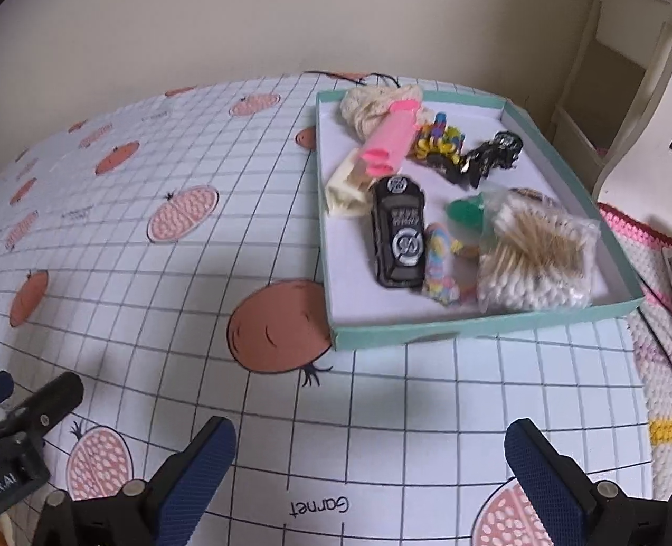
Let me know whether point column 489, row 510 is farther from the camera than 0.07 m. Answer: Yes.
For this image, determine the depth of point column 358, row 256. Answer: 0.213 m.
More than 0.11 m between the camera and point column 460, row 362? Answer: Yes.
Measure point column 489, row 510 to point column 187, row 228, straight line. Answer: 0.281 m.
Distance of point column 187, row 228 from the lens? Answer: 0.243 m.
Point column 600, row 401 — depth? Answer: 0.145 m.
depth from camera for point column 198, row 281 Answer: 0.211 m.
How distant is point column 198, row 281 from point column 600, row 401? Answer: 0.284 m.
